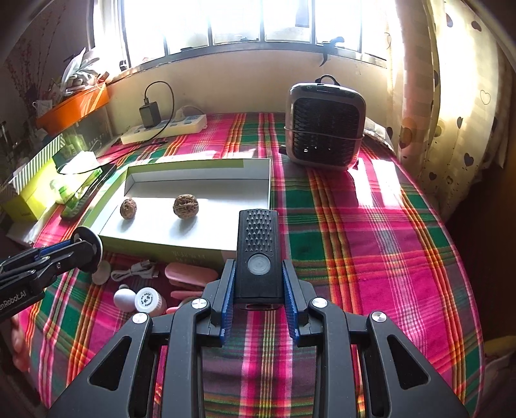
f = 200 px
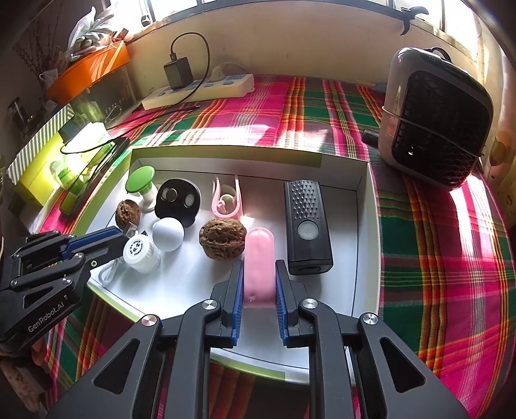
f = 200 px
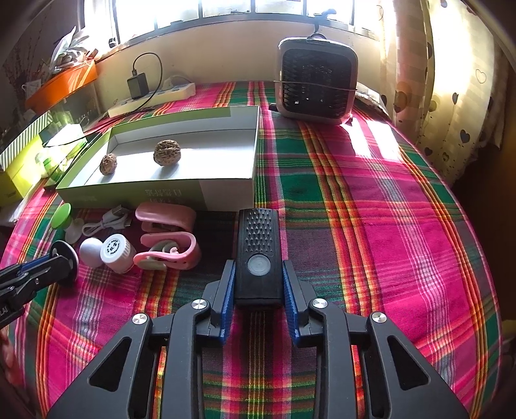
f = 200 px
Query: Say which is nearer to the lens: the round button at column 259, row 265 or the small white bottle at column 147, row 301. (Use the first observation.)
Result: The round button
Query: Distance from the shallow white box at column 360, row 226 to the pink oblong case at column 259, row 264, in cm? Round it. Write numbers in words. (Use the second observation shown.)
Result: Eight centimetres
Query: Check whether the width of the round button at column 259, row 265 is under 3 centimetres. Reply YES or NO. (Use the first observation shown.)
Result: YES
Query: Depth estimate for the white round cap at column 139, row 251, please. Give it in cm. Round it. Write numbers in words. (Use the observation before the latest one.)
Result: Thirteen centimetres
